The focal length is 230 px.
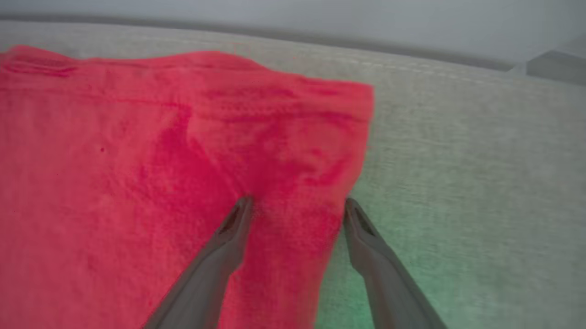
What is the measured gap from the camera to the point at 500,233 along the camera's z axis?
114 millimetres

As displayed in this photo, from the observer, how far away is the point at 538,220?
11.5 cm

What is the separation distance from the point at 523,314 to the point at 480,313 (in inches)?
1.00

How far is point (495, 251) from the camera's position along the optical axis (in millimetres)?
113

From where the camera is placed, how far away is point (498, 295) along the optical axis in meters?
0.11

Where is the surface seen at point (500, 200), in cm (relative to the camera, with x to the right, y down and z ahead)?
(10.9, 1.9, 11.4)

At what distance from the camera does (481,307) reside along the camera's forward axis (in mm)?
112

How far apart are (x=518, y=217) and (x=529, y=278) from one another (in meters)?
0.03

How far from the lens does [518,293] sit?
0.365ft

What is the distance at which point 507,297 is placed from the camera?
111 mm

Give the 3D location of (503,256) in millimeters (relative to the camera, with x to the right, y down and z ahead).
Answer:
(111, 48, 113)

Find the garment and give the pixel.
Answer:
(137, 183)

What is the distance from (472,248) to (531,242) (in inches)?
1.42

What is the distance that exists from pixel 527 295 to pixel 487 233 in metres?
0.04

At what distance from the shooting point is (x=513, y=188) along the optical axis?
11.5 centimetres
